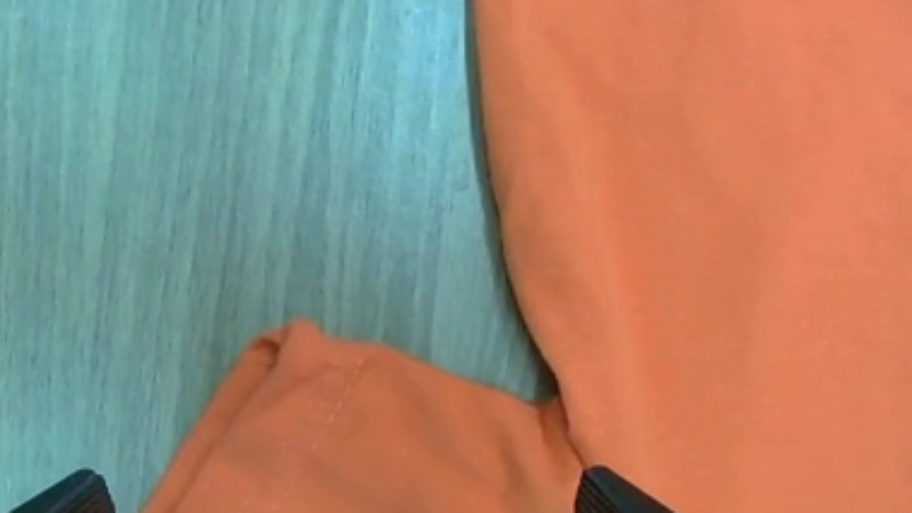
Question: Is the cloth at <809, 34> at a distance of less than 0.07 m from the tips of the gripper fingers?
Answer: no

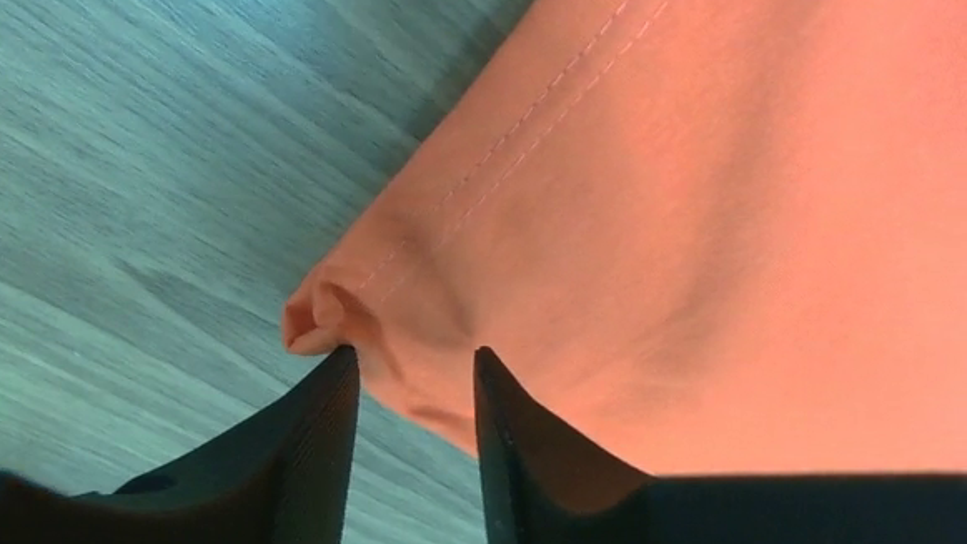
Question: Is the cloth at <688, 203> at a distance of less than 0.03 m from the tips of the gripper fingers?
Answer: no

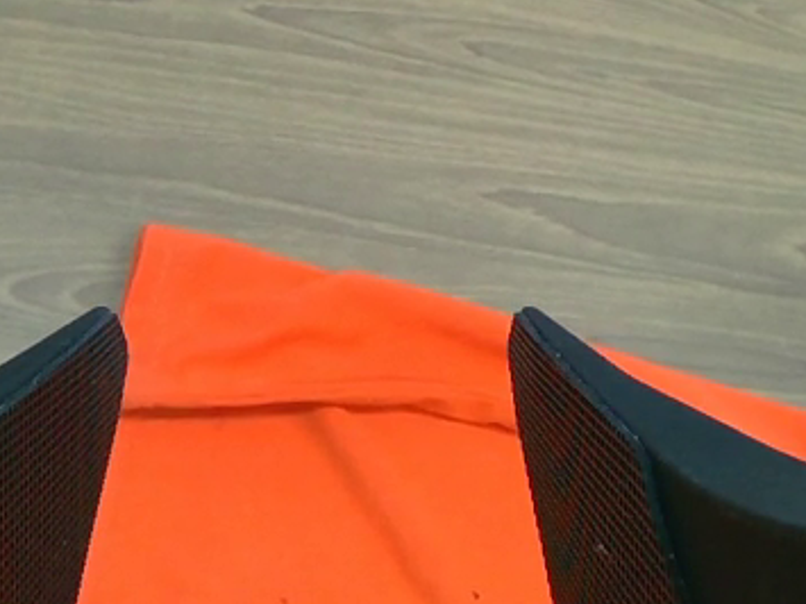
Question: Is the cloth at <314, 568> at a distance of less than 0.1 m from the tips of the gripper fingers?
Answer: no

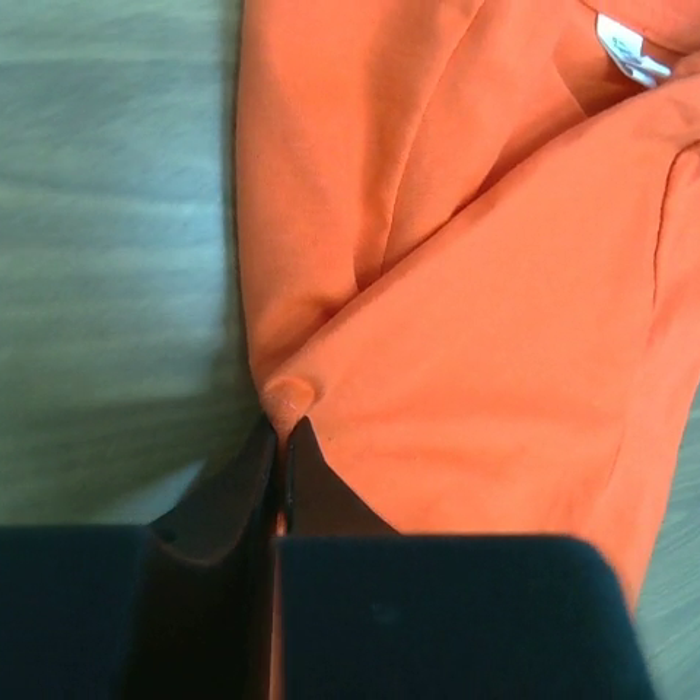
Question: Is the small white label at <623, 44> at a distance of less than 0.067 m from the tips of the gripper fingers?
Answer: no

